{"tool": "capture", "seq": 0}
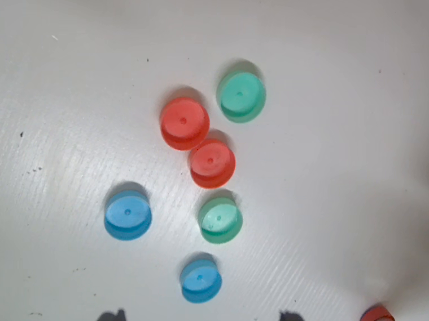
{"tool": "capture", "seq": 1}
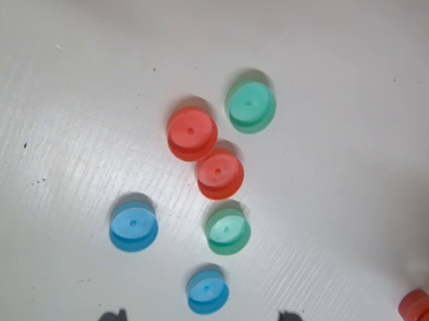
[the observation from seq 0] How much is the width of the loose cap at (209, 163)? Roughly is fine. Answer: around 27 mm
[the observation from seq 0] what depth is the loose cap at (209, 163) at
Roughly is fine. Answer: around 213 mm
